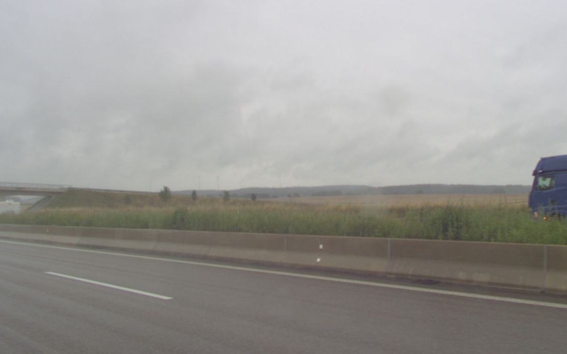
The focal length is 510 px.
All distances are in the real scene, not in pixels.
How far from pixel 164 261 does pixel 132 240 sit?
451 centimetres

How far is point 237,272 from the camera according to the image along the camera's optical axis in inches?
508

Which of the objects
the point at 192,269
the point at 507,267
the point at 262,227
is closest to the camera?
the point at 507,267

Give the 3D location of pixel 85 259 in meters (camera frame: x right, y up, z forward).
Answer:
(-6.61, -2.70, 17.47)

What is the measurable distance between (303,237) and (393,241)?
9.59 feet

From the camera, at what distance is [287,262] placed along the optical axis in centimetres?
1357

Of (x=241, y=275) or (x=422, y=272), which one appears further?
(x=241, y=275)

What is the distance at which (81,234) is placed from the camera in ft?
80.0

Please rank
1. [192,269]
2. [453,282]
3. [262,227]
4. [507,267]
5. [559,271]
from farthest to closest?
[262,227], [192,269], [453,282], [507,267], [559,271]

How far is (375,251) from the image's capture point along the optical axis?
11.6m

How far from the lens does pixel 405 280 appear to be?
10.7 meters

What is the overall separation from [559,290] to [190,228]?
12.9 meters

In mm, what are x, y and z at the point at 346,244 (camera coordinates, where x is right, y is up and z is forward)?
(1550, -1611, 12278)

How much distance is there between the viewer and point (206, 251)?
650 inches

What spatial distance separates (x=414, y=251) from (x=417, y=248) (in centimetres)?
9

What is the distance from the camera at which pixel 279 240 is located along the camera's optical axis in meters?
14.1

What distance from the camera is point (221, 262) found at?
15.6 metres

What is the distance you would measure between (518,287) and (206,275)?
692 cm

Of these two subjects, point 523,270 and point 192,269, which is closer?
point 523,270

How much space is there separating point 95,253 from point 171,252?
395 cm

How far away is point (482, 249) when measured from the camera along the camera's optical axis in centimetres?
969

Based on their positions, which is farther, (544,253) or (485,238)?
(485,238)

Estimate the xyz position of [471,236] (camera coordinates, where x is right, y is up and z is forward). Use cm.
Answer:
(390, -120, 1016)
